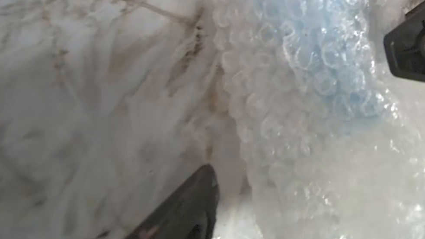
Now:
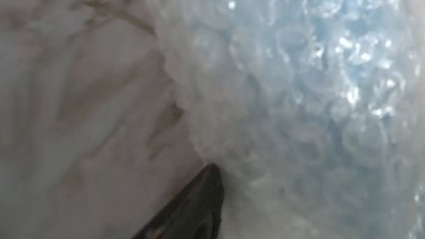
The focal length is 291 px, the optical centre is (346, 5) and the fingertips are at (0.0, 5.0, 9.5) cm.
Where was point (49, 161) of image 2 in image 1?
[106, 98]
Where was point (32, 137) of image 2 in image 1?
[96, 82]
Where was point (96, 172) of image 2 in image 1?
[135, 104]
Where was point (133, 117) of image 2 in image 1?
[156, 68]
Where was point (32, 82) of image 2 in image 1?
[93, 48]
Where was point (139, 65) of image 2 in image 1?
[157, 34]
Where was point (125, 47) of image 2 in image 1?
[146, 24]
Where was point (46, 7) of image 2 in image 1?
[98, 3]
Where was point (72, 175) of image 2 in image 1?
[121, 106]
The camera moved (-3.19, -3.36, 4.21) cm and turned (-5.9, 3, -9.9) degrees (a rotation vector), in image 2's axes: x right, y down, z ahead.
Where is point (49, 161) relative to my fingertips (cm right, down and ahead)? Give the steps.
Match in image 1: (106, 98)
Lens distortion: small
With the camera's turn undone = (106, 98) rotated by (5.9, -3, 9.9) degrees = (74, 25)
Disparity in y = 25 - 161 = -136 px
Pixels from centre = 25 - 5 = 20 px
Depth = (focal length * move down - pixels from centre * move ahead) / disparity = (291 * (-3.36) - 20 * 4.21) / (-136) = (-977.76 - 84.2) / (-136) = -1061.96 / (-136) = 7.8 cm
Right of the camera ≈ -8.0 cm
Down from the camera ≈ 3.9 cm
From the fingertips = (right, down, depth) - fingertips = (-8.0, 3.9, 7.8) - (0.0, 5.0, 9.5) = (-8.0, -1.1, -1.7) cm
Would closing now pinch that exact spot? no
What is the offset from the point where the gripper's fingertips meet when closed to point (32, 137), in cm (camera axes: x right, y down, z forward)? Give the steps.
Match in image 1: (96, 82)
Lens distortion: small
With the camera's turn undone = (96, 82) rotated by (5.9, -3, 9.9) degrees = (65, 7)
Disparity in y = 7 - 137 = -130 px
Pixels from centre = 7 - 5 = 2 px
Depth = (focal length * move down - pixels from centre * move ahead) / disparity = (291 * (-3.36) - 2 * 4.21) / (-130) = (-977.76 - 8.42) / (-130) = -986.18 / (-130) = 7.6 cm
Right of the camera ≈ -8.2 cm
Down from the camera ≈ 3.2 cm
From the fingertips = (right, down, depth) - fingertips = (-8.2, 3.2, 7.6) - (0.0, 5.0, 9.5) = (-8.2, -1.8, -1.9) cm
Would closing now pinch that exact spot? no
